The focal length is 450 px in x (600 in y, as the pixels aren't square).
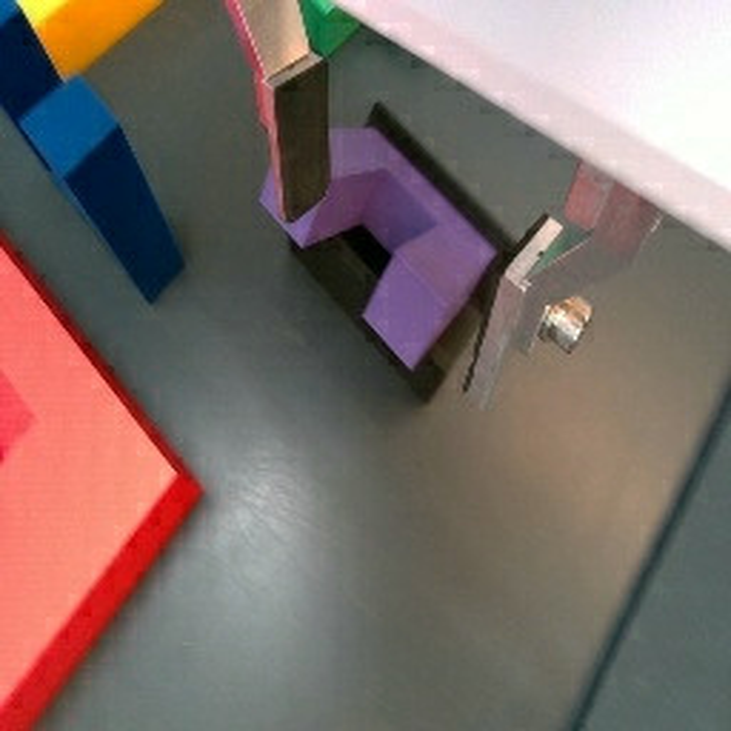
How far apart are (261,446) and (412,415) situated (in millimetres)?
93

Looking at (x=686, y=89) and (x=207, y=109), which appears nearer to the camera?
(x=686, y=89)

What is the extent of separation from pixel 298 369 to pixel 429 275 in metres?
0.11

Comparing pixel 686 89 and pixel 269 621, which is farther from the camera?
pixel 269 621

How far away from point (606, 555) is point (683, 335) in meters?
0.13

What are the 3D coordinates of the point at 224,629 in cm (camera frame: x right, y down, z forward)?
(-7.2, 10.7, 24.2)

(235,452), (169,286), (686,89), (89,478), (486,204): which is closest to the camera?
(686,89)

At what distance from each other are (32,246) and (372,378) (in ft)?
0.75

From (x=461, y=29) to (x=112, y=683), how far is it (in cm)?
27.2

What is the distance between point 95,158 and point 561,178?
0.985ft

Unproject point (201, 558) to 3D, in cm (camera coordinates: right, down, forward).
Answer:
(-8.7, 8.0, 25.0)

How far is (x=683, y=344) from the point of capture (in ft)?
1.00

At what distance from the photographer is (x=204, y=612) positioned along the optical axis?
0.799 feet

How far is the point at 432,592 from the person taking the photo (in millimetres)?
254

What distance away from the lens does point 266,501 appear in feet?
0.85

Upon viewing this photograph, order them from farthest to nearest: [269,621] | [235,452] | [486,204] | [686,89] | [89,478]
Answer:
1. [486,204]
2. [235,452]
3. [269,621]
4. [89,478]
5. [686,89]

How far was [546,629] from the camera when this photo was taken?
0.833 ft

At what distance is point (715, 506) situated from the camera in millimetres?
260

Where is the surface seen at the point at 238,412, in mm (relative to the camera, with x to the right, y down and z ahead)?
(-72, 20, 271)

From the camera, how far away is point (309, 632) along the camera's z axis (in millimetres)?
245

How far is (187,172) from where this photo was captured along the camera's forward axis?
12.10 inches

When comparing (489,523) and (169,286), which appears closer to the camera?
(489,523)

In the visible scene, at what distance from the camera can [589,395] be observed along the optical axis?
29.0 centimetres
